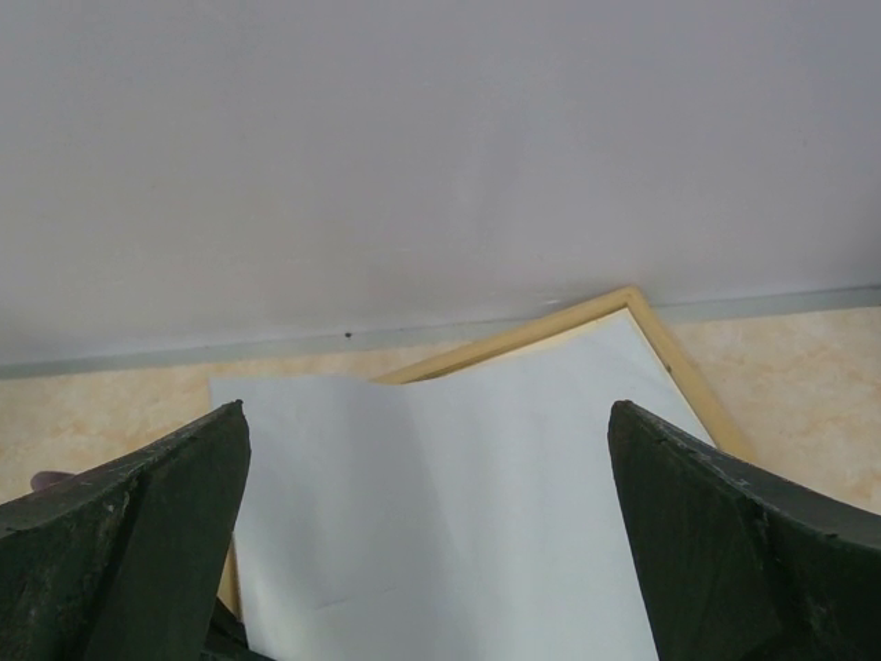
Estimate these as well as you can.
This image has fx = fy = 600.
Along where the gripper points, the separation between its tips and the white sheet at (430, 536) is 9.2 centimeters.
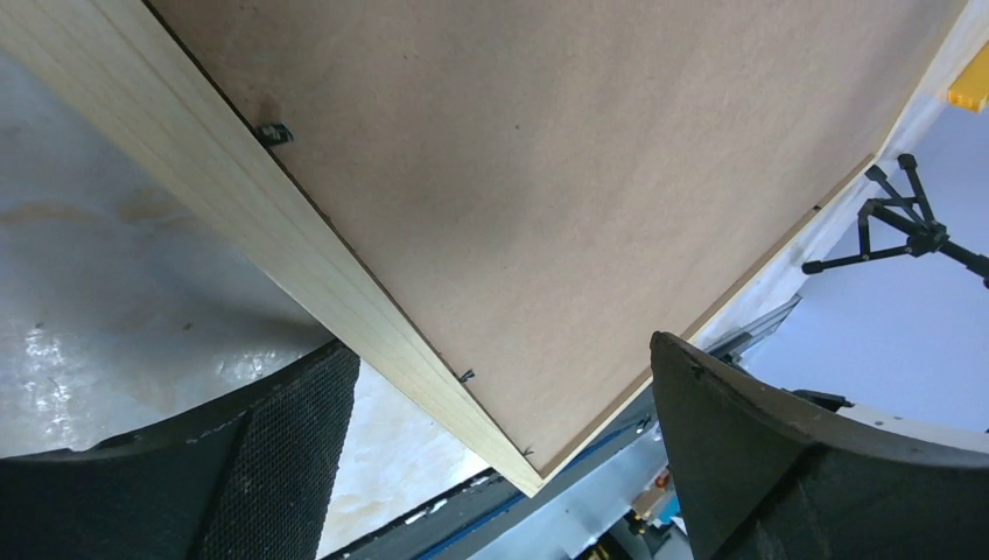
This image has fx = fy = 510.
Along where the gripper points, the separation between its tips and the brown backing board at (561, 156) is 5.2 centimeters.
